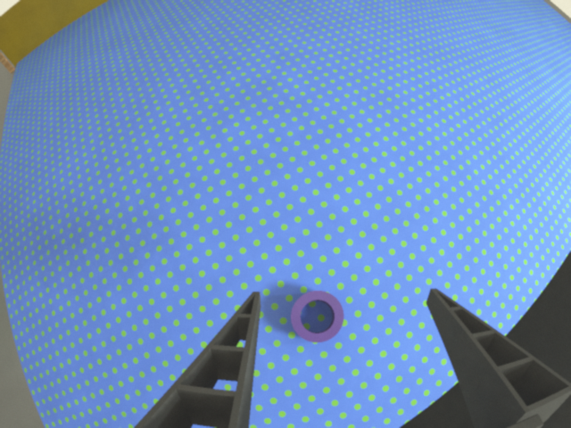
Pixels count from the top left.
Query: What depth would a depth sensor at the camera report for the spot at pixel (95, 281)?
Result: around 29.6 cm
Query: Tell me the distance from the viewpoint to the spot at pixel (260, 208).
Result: around 32.0 cm
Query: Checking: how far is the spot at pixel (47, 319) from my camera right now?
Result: around 27.8 cm
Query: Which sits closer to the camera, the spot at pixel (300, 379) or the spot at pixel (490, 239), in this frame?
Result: the spot at pixel (300, 379)
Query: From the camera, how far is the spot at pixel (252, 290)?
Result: around 28.9 cm
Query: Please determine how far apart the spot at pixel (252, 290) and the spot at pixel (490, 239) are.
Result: around 28.6 cm
